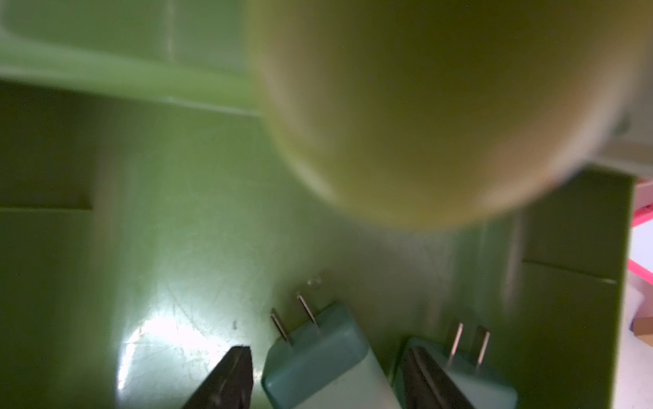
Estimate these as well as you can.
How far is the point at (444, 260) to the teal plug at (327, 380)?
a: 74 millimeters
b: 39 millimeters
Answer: a
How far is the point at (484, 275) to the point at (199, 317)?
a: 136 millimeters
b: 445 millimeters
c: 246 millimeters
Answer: a
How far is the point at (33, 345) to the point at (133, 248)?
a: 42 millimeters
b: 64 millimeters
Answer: a
